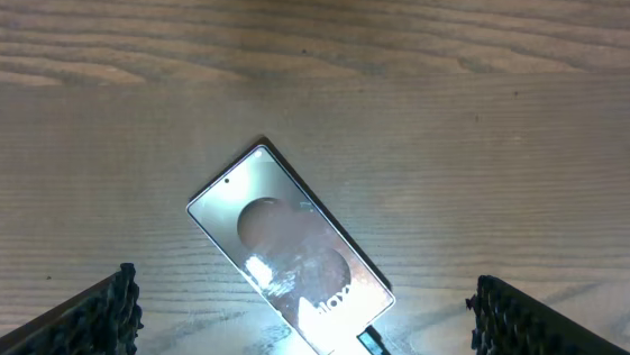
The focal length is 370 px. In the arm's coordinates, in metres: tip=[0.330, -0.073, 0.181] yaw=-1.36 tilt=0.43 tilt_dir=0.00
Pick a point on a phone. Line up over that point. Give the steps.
Phone: pixel (259, 216)
Where the gripper would land: (291, 203)
Error right in the image ≈ -0.024 m
Error up in the image ≈ -0.010 m
Image right, in the arm's axes = (cos(yaw), sin(yaw)) = (cos(-1.36), sin(-1.36)) = (0.209, -0.978)
Image up, in the arm's axes = (-sin(yaw), cos(yaw)) = (0.978, 0.209)
Move = error right × image right + error up × image up = -0.024 × (0.209, -0.978) + (-0.010) × (0.978, 0.209) = (-0.015, 0.021) m
Target = tip + move = (0.330, -0.073) + (-0.015, 0.021) = (0.315, -0.052) m
Distance to move = √((-0.015)² + 0.021²) = 0.026 m
Lined up before the move (within 0.02 m)? 0.026 ≥ 0.02, so no
